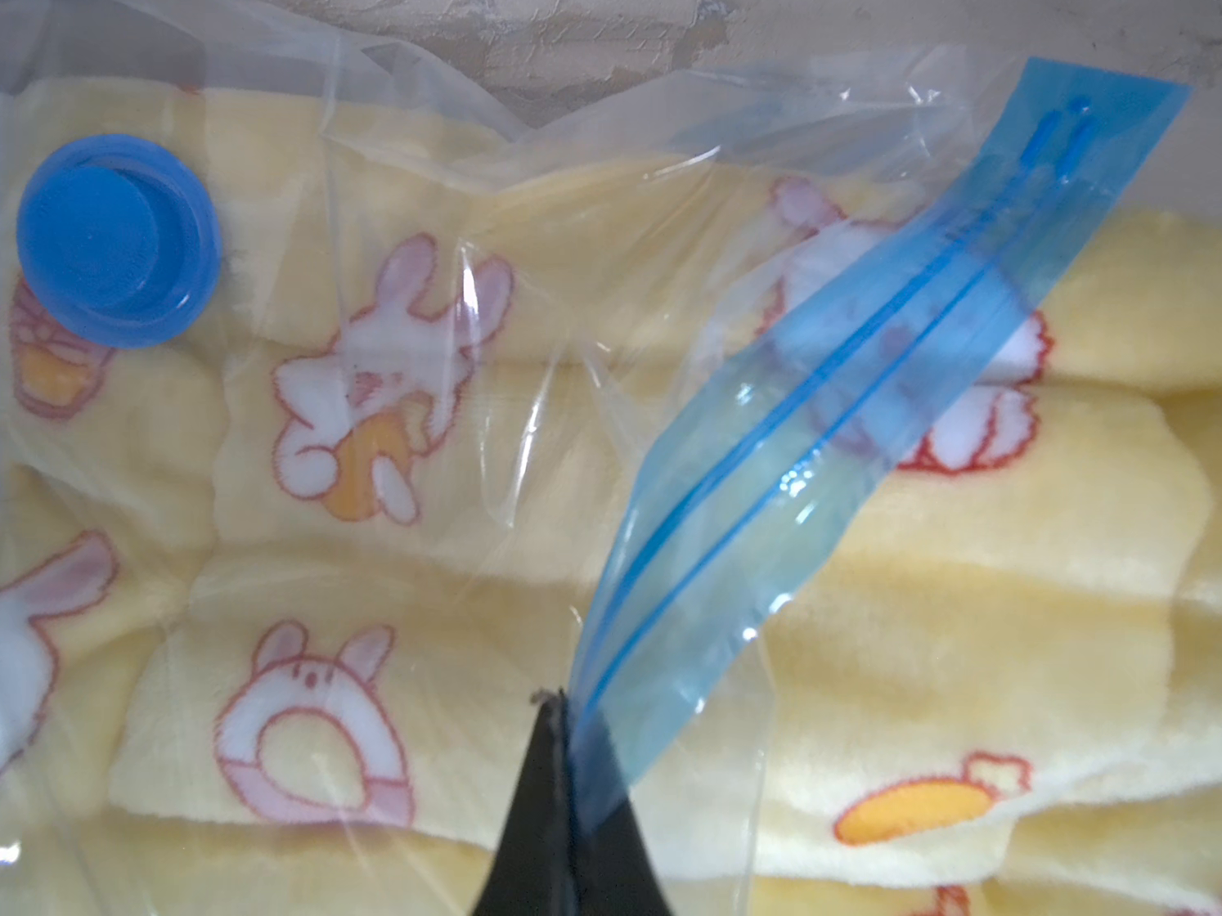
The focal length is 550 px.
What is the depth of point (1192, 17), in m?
0.320
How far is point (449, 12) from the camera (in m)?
0.236
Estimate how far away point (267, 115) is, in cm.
20.2
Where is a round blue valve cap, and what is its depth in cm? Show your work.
Position in the image: (115, 235)
Opposite edges: (118, 135), (118, 347)
Span in the image = 347 - 135 = 212 px
Actual span ≈ 6.6 cm
Depth = focal length * actual span / span in the image = 550 * 6.6 / 212 = 17.1 cm
